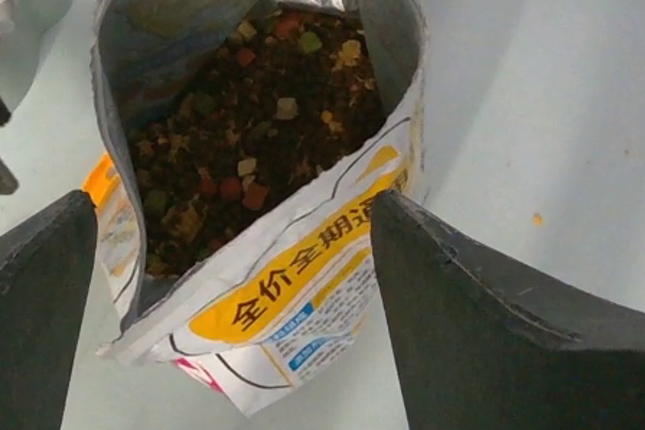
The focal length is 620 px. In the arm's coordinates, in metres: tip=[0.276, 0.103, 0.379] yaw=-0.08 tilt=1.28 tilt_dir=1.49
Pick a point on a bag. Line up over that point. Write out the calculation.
Bag: at (256, 318)
Going straight down, the gripper lands at: (237, 269)
Gap right in the picture ~ 0.007 m
Gap up in the picture ~ -0.013 m
Picture right, in the arm's axes = (cos(yaw), sin(yaw)) = (cos(-0.08), sin(-0.08)) = (0.997, -0.080)
Picture up, in the arm's axes = (-sin(yaw), cos(yaw)) = (0.080, 0.997)
Move = gap right * picture right + gap up * picture up = 0.007 * (0.997, -0.080) + (-0.013) * (0.080, 0.997) = (0.006, -0.014) m
Target = tip + move = (0.276, 0.103) + (0.006, -0.014) = (0.282, 0.089) m
Length of the move = sqrt(0.006**2 + (-0.014)**2) = 0.015 m
Lined up before the move (within 0.02 m)? 0.015 < 0.02, so yes
